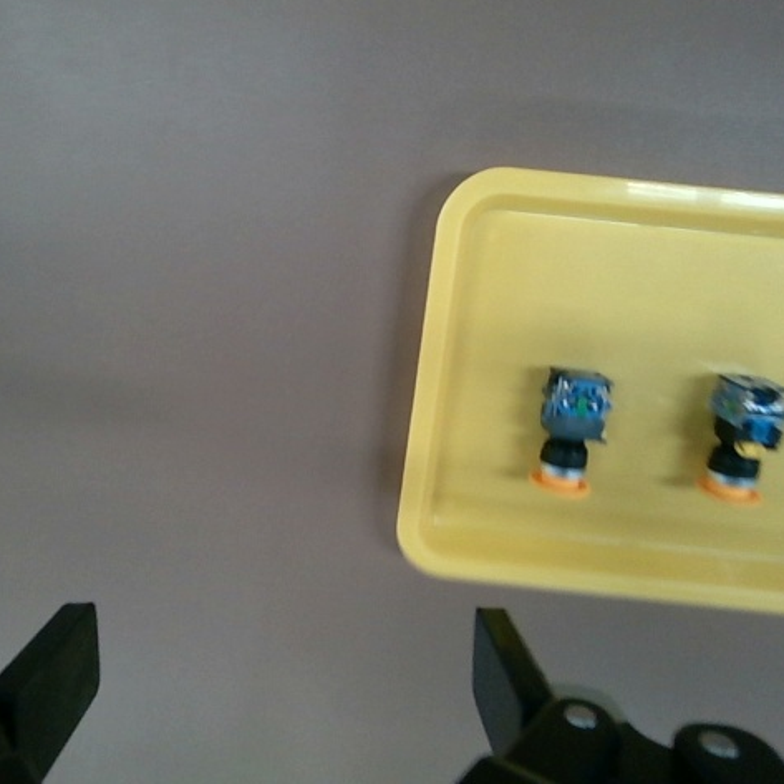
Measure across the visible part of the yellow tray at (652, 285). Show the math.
Actual size: about 26.5 cm
Edge pixels: (626, 594), (667, 185)
Size in the image = sqrt((667 - 626)^2 + (594 - 185)^2) = 411 px
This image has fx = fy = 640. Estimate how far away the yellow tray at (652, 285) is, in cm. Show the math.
Distance = focal length * actual size / size in the image = 640 * 26.5 / 411 = 41.3 cm
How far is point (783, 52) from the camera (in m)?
0.355
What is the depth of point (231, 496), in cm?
45.9
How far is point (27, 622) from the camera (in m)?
0.503
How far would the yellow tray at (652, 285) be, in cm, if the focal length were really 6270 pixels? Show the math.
Distance = focal length * actual size / size in the image = 6270 * 26.5 / 411 = 404.3 cm
